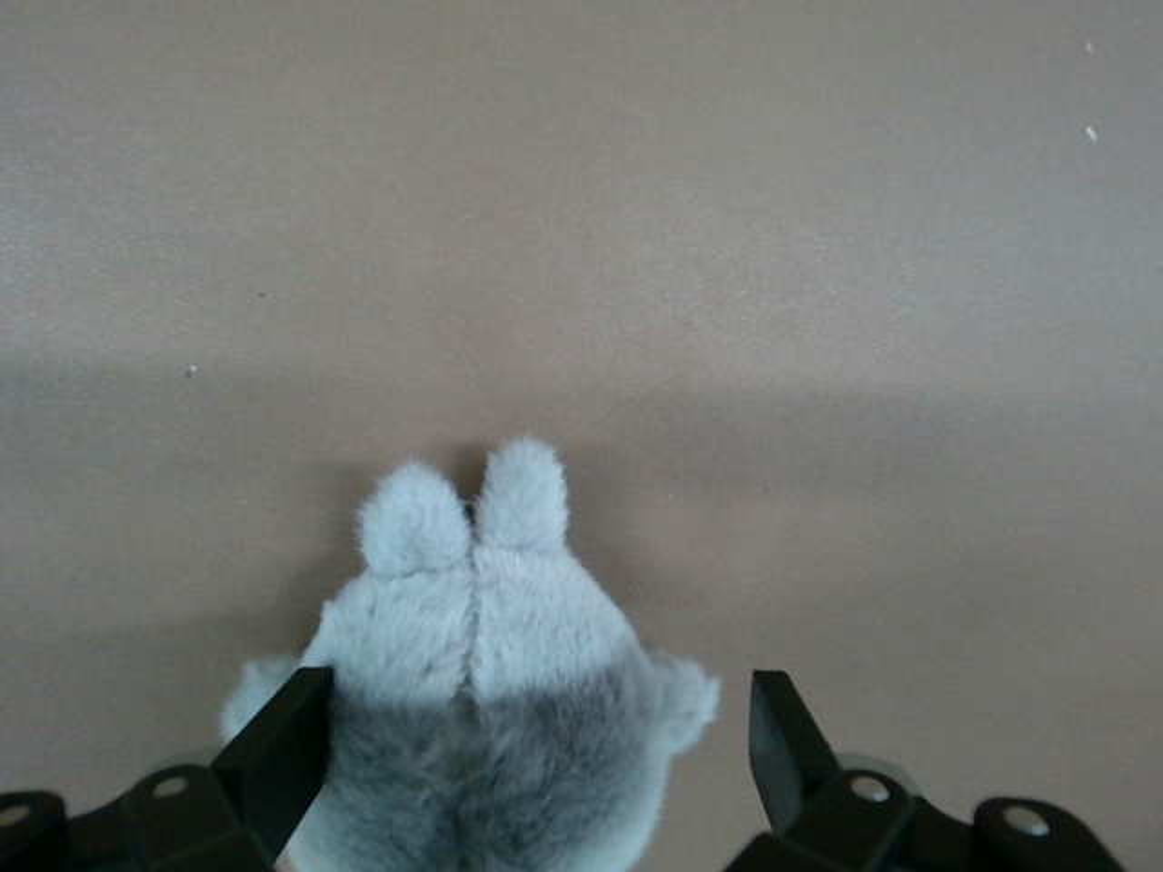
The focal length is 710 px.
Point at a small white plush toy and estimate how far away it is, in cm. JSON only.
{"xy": [511, 727], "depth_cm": 13.8}
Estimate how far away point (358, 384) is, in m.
0.179
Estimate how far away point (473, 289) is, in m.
0.182
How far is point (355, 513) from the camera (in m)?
0.183
